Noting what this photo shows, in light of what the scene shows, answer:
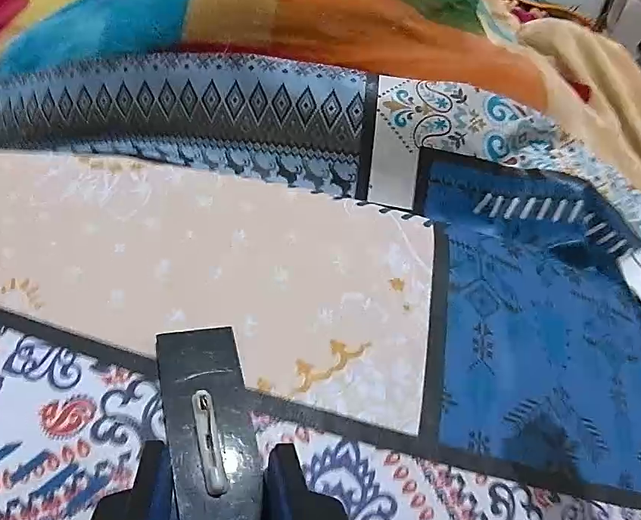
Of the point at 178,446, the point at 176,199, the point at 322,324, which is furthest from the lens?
the point at 176,199

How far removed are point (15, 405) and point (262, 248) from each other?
3.50 inches

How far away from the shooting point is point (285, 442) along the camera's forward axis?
11.0 cm

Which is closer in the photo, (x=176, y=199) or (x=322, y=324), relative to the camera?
(x=322, y=324)

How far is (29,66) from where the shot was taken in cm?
22.9

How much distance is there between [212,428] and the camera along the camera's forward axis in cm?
10.6

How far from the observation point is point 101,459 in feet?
0.31

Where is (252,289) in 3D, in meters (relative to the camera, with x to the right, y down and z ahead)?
(-0.020, 0.009, 0.138)

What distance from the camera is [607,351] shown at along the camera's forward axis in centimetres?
16.3

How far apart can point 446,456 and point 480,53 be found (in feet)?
0.76

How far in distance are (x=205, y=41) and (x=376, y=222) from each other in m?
0.14

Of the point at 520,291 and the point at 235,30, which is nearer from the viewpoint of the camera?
the point at 520,291

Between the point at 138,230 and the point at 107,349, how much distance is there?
46 millimetres

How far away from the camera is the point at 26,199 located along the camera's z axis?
0.476 feet

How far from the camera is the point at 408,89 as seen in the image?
0.23 m

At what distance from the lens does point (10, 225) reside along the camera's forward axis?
136 millimetres

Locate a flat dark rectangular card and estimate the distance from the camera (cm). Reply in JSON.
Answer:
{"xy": [210, 453], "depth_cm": 10.3}

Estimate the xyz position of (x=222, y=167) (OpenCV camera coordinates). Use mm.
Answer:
(-49, -49, 236)
